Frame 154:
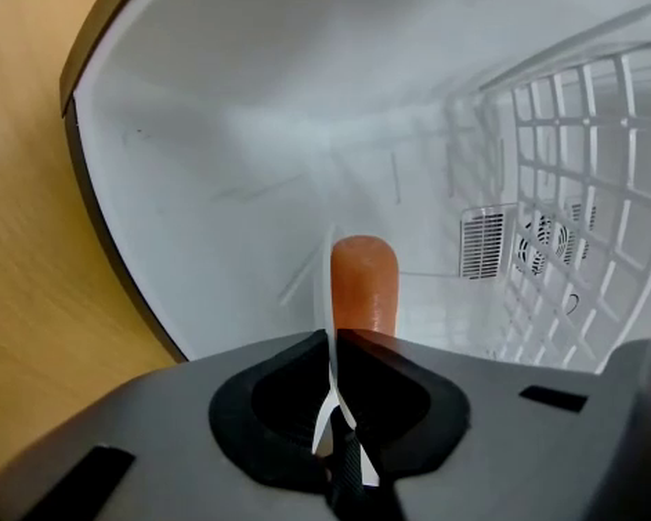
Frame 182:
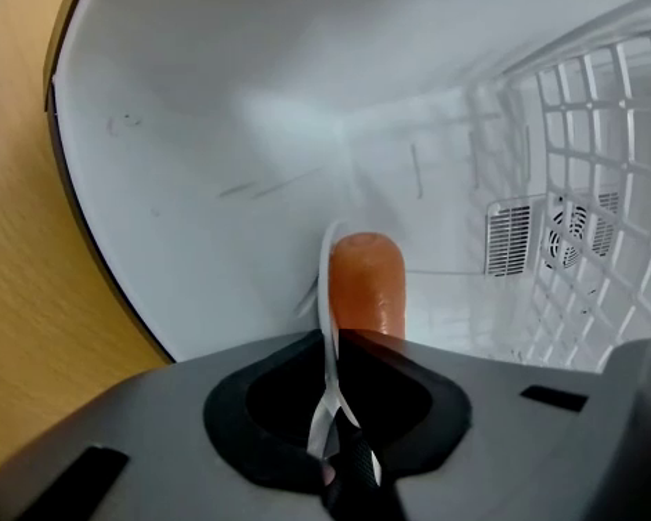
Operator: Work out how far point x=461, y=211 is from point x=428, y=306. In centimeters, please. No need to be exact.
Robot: 13
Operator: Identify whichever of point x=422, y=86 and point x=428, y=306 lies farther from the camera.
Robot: point x=428, y=306
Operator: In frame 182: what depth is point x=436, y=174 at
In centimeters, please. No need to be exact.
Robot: 18
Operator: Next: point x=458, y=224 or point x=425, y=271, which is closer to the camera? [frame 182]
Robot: point x=458, y=224
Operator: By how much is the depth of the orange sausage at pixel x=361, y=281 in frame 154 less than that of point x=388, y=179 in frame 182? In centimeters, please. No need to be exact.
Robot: 7
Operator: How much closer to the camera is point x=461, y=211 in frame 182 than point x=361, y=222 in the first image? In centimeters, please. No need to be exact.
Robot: 5
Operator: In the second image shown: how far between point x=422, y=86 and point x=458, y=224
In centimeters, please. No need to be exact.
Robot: 14
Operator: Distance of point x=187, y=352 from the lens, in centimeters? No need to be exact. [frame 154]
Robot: 8
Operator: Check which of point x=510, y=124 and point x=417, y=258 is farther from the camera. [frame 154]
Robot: point x=417, y=258
